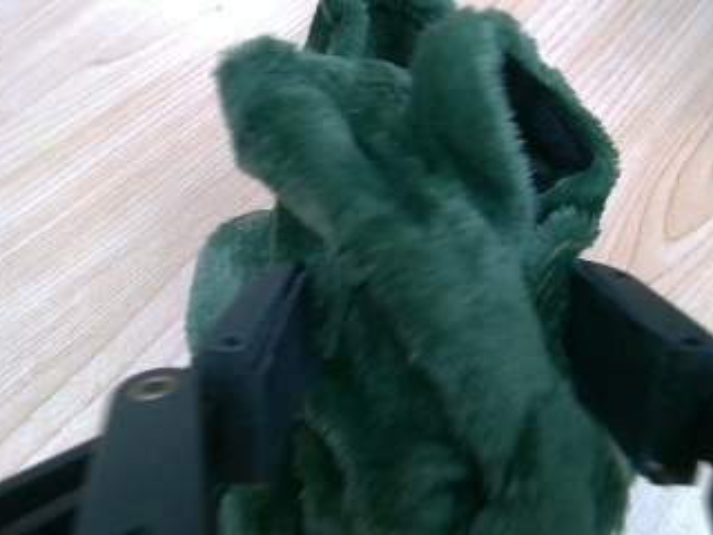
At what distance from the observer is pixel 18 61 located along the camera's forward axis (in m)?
0.209

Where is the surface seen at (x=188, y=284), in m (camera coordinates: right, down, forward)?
(-0.060, 0.006, 0.177)

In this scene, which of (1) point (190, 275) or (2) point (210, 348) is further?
(1) point (190, 275)

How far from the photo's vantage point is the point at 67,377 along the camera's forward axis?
0.167 m

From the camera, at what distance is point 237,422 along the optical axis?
0.230 feet

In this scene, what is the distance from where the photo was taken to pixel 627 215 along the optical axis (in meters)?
0.186

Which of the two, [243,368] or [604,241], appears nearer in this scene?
[243,368]

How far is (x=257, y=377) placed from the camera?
0.069m

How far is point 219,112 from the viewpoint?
20.1 cm

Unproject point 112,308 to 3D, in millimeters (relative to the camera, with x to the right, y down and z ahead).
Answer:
(-85, 14, 174)

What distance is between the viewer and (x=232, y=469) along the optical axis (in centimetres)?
7.2

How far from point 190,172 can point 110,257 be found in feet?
0.141

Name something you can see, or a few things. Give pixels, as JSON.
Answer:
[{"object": "cloth", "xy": [415, 143]}]

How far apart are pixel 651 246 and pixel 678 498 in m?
0.090

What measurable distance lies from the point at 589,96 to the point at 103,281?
0.209 meters

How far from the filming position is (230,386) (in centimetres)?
6.9

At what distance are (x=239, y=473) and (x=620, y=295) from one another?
6.7 centimetres

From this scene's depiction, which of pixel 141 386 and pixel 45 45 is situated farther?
pixel 45 45
